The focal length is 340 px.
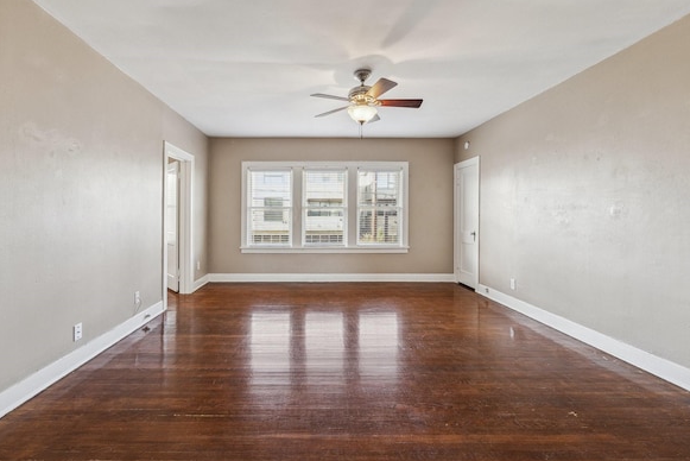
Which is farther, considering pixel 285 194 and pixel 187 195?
pixel 285 194

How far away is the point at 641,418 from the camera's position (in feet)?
7.04

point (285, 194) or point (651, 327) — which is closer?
point (651, 327)

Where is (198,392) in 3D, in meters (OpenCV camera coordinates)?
(-1.01, 1.11, 2.37)

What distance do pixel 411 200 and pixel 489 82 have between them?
9.31 ft

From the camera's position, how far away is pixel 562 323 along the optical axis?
3.68 meters

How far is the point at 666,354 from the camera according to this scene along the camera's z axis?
8.62 ft

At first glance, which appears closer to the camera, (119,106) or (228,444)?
(228,444)

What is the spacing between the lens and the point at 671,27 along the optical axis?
2503 mm

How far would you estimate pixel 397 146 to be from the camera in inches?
243

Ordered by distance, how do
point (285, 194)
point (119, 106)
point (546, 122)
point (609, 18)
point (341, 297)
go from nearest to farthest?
point (609, 18)
point (119, 106)
point (546, 122)
point (341, 297)
point (285, 194)

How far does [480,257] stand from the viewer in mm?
5418

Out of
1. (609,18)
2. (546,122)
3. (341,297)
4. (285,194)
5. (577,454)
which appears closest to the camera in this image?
(577,454)

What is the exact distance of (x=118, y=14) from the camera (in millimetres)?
2319

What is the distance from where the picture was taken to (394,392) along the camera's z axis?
240cm

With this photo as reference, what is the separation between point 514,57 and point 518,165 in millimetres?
1718

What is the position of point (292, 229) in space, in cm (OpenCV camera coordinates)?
(-95, -2, 618)

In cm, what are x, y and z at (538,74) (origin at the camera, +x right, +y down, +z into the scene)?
(191, -154, 339)

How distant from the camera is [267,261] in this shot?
616cm

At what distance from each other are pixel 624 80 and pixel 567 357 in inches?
94.7

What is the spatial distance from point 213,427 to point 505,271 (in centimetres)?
409

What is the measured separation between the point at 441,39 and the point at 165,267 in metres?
3.87

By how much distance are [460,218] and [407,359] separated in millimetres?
3725
